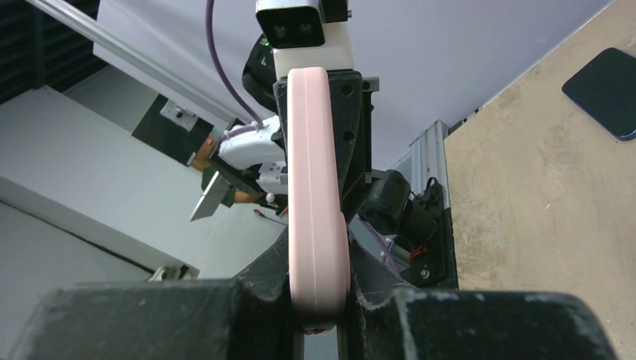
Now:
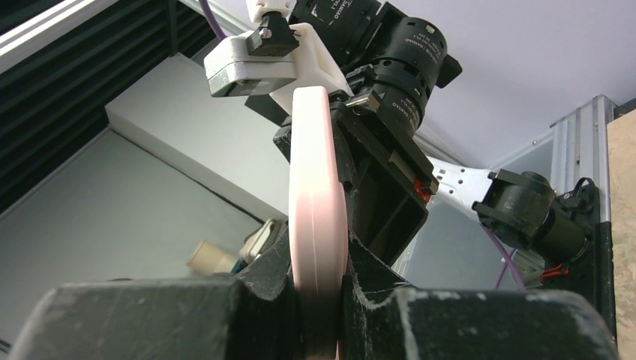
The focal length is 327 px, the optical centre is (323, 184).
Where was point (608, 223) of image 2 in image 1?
[449, 208]
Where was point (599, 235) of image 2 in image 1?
[444, 218]
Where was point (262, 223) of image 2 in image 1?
[151, 272]
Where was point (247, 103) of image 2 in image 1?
[134, 134]
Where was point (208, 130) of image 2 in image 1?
[83, 171]
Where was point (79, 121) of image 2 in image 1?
out of view
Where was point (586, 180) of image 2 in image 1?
[432, 179]
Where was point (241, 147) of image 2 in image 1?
[126, 189]
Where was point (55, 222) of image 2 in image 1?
out of view
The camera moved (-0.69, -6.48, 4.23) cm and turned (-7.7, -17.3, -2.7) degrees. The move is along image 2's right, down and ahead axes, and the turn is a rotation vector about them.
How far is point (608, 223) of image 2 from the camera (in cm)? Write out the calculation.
Same point in image 1: (449, 208)
Lens distortion: small
Without the rotation = (449, 208) rotated by (7.7, 17.3, 2.7) degrees = (581, 174)
Shift in y = 174 - 223 = -49 px
Pixels from centre = 174 - 184 = -10 px
Depth = (focal length * move down - pixels from centre * move ahead) / shift = (327 * (-6.48) - (-10) * 4.23) / (-49) = (-2118.96 - (-42.3)) / (-49) = -2076.66 / (-49) = 42.4 cm
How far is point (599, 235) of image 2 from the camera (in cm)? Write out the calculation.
Same point in image 1: (444, 218)
Lens distortion: small
Without the rotation = (444, 218) rotated by (7.7, 17.3, 2.7) degrees = (572, 185)
Shift in y = 185 - 235 = -50 px
Pixels from centre = 185 - 184 = 1 px
Depth = (focal length * move down - pixels from centre * move ahead) / shift = (327 * (-6.48) - 1 * 4.23) / (-50) = (-2118.96 - 4.23) / (-50) = -2123.19 / (-50) = 42.5 cm
